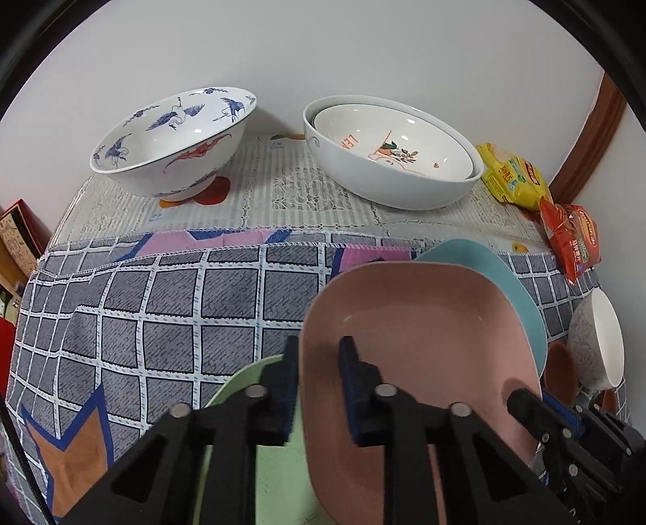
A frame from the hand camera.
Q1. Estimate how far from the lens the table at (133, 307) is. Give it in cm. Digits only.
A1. 13.9

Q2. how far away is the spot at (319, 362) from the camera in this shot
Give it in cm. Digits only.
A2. 10.9

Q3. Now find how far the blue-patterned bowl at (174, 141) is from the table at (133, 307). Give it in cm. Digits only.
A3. 22.1

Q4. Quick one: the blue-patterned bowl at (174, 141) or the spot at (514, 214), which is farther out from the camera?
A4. spot at (514, 214)

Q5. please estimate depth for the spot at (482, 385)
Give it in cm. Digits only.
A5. 12.2

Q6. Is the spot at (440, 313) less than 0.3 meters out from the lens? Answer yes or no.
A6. Yes.

